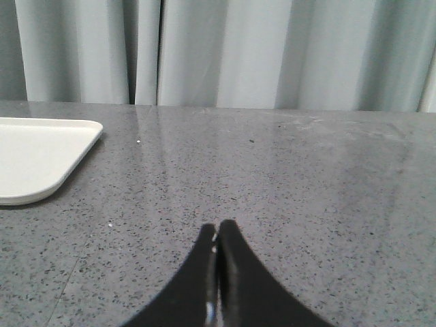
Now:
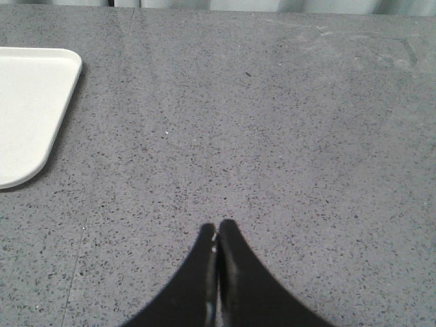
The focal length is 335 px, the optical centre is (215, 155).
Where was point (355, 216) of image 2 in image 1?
[371, 233]
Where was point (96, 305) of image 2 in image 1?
[93, 297]
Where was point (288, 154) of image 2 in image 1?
[295, 189]
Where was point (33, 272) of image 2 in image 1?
[29, 268]
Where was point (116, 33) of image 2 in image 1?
[134, 118]
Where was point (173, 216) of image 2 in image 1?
[181, 229]
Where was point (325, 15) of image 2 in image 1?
[316, 110]
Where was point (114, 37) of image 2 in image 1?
[132, 120]
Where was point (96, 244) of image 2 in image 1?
[99, 248]
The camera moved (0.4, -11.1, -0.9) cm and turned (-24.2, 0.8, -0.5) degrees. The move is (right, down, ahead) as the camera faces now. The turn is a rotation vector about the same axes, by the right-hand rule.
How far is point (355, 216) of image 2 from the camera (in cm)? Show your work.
Match in image 1: (371, 233)
Lens distortion: small
With the camera's turn undone = (371, 233) rotated by (24.2, -0.8, 0.5) degrees = (364, 91)
Disparity in y = 91 - 216 = -125 px
Pixels from centre = 91 - 155 = -64 px
Depth = (focal length * move down - pixels from centre * move ahead) / disparity = (335 * (-11.1) - (-64) * (-0.9)) / (-125) = (-3718.5 - 57.6) / (-125) = -3776.1 / (-125) = 30.2 cm
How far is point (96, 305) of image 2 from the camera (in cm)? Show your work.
Match in image 1: (93, 297)
Lens distortion: small
With the camera's turn undone = (93, 297) rotated by (24.2, -0.8, 0.5) degrees = (97, 147)
Disparity in y = 147 - 305 = -158 px
Pixels from centre = 147 - 155 = -8 px
Depth = (focal length * move down - pixels from centre * move ahead) / disparity = (335 * (-11.1) - (-8) * (-0.9)) / (-158) = (-3718.5 - 7.2) / (-158) = -3725.7 / (-158) = 23.6 cm
